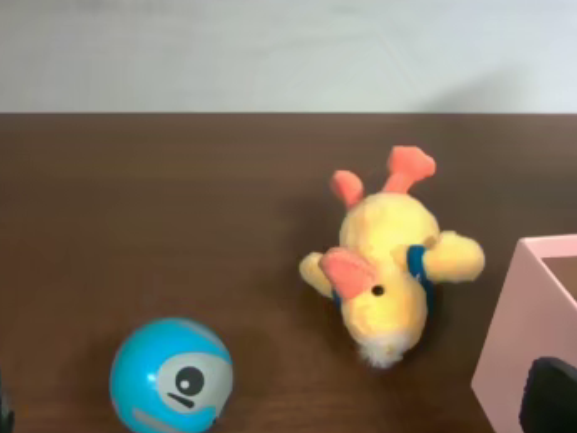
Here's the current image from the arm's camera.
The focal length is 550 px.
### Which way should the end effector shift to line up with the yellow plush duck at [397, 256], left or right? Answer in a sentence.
Relative to the end effector, the yellow plush duck at [397, 256] falls on the right.

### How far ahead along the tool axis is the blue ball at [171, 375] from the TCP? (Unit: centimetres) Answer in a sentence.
Counting only the direction the gripper points, the blue ball at [171, 375] is ahead of the jaw tips by 11.0 cm.

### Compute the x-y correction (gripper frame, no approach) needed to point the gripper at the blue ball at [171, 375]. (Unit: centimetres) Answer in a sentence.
It's 4.4 cm to the left and 10.4 cm down in the gripper's frame.

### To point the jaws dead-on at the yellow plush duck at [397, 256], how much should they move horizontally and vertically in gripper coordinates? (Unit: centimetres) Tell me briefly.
Shift 7.6 cm to the right and 10.3 cm down.

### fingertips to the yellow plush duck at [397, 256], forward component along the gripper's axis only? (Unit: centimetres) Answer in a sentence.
In the pointing direction, the distance still to close between the jaws and the yellow plush duck at [397, 256] is 20.7 cm.

